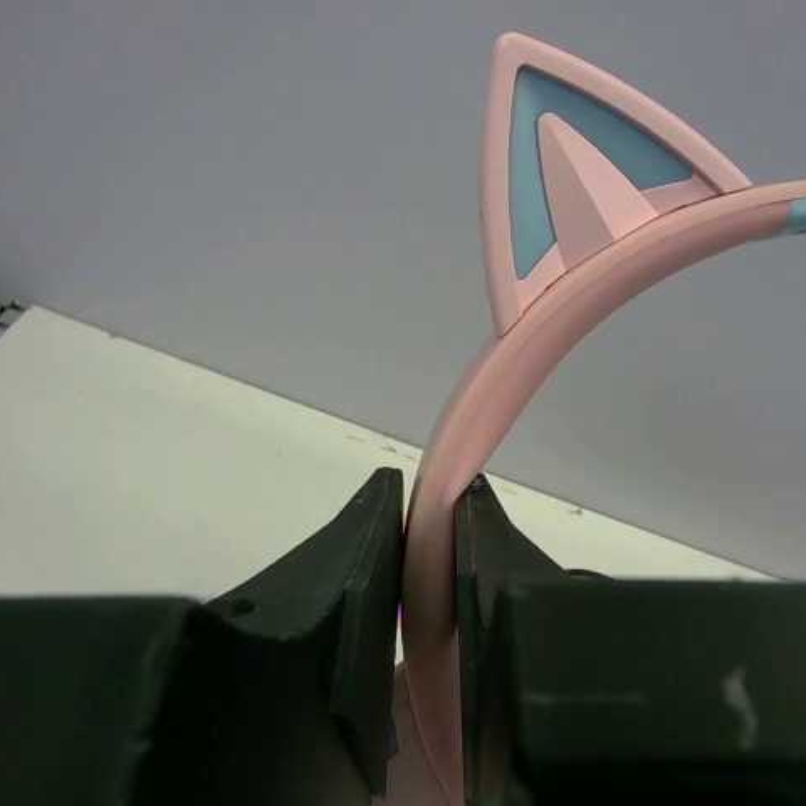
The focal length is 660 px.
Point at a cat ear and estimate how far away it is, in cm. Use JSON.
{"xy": [590, 160], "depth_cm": 11.9}
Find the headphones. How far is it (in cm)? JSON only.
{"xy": [605, 197], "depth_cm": 11.9}
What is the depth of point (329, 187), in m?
0.54
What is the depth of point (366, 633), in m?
0.09
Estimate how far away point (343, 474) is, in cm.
69.9
